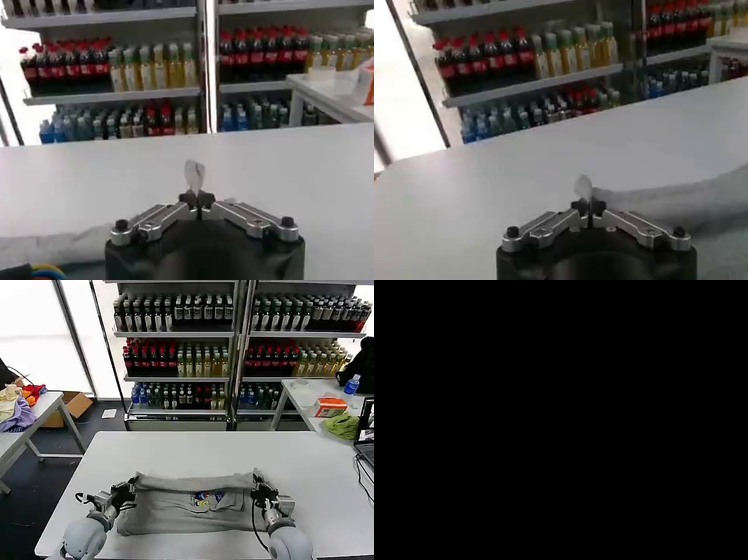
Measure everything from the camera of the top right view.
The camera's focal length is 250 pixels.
camera-nearest of the surface at [535, 110] and the surface at [689, 143]	The surface at [689, 143].
camera distance difference the surface at [632, 25] vs the surface at [451, 261]	867 millimetres.
farther from viewpoint the surface at [621, 23] vs the surface at [403, 56]	The surface at [403, 56].
spatial distance the surface at [632, 25] to the surface at [403, 56]	1413 millimetres.
camera depth of the surface at [587, 43]	1228 millimetres.
